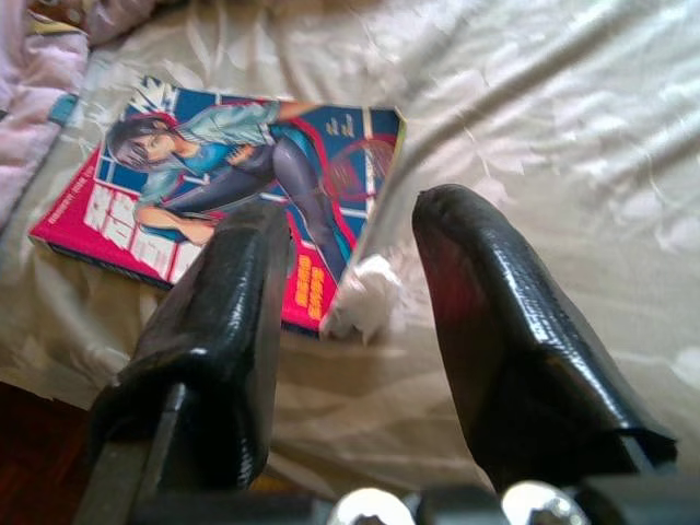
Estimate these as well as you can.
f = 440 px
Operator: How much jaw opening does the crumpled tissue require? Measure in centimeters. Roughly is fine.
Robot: 3 cm
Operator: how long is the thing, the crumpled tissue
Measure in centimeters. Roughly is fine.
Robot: 5 cm
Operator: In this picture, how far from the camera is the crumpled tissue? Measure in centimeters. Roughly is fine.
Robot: 23 cm
